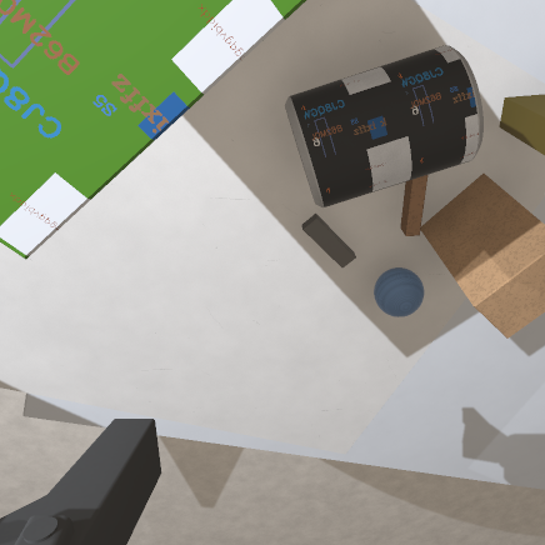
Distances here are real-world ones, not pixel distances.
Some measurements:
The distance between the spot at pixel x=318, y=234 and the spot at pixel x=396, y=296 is 8.2 cm.
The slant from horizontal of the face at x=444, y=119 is 12°.
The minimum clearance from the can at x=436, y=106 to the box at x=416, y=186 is 1.6 cm.
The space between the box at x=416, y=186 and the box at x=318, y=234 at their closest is 4.4 cm.
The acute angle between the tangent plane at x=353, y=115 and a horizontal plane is 40°.
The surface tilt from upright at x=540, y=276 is 90°.
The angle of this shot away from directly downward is 33°.
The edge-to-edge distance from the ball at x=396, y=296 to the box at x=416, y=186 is 3.1 cm.
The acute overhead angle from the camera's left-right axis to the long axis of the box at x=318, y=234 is 47°.
